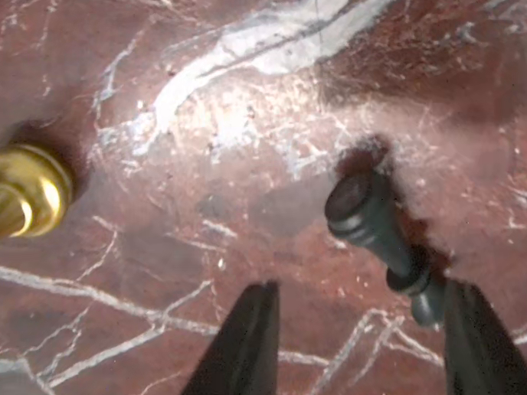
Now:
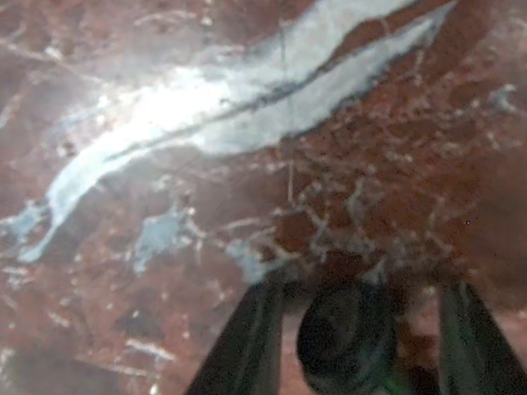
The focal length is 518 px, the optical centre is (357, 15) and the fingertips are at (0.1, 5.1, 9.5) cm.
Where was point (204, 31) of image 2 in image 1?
out of view
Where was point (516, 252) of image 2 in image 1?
[483, 151]
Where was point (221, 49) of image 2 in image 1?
out of view
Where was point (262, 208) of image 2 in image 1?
[300, 115]
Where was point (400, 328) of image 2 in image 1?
[401, 212]
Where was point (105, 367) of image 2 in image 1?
[186, 242]
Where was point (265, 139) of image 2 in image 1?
[303, 62]
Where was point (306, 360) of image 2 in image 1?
[329, 218]
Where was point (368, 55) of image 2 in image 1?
[373, 1]
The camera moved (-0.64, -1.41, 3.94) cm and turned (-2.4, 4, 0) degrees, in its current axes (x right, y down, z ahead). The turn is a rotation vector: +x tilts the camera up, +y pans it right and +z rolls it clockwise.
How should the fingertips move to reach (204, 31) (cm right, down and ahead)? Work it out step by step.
In image 1: out of view, so can't triangulate
Depth ≈ 8.1 cm
Right of the camera = (x − centre x) × depth / focal length = (204 − 357) × 8.1 / 518 = -2.4 cm
Down from the camera = (y − centre y) × depth / focal length = (31 − 15) × 8.1 / 518 = 0.3 cm
From the fingertips = (right, down, depth) − fingertips = (-2.4, 0.3, 8.1) − (0.1, 5.1, 9.5) = (-2.5, -4.8, -1.4) cm
Would the fingertips close on that exact spot? no
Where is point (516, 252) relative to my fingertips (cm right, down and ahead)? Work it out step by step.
In image 1: (483, 151)
Lens distortion: small
With the camera's turn undone = (483, 151) rotated by (2.4, -4, 0) degrees = (444, 126)
Disparity in y = 126 − 252 = -126 px
Pixels from centre = 126 − 15 = 111 px
Depth = (focal length × move down − pixels from centre × move ahead) / disparity = (518 × (-1.41) − 111 × 3.94) / (-126) = (-730.38 − 437.34) / (-126) = -1167.72 / (-126) = 9.3 cm
Right of the camera ≈ 2.9 cm
Down from the camera ≈ 4.0 cm
From the fingertips = (right, down, depth) − fingertips = (2.9, 4.0, 9.3) − (0.1, 5.1, 9.5) = (2.8, -1.1, -0.2) cm
Would the fingertips close on that exact spot? maybe
